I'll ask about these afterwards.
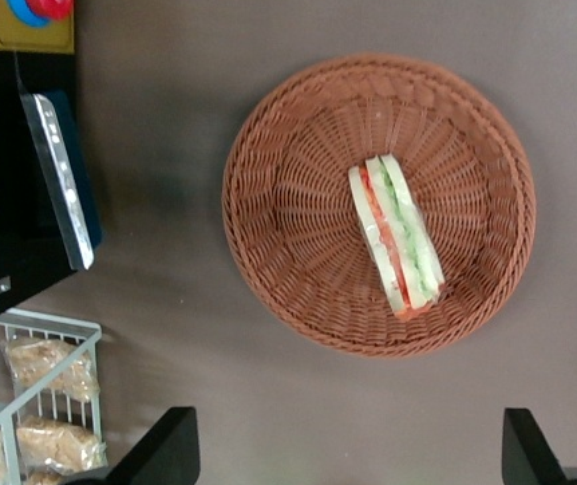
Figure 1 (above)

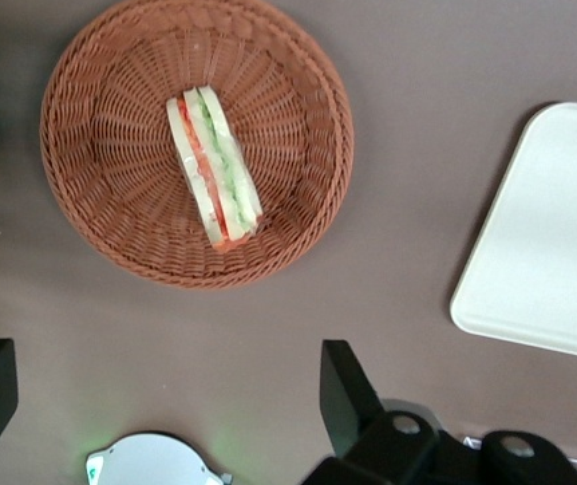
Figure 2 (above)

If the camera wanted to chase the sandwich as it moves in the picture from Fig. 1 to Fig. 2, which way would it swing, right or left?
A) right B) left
B
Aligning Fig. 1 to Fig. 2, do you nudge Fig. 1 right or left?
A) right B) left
B
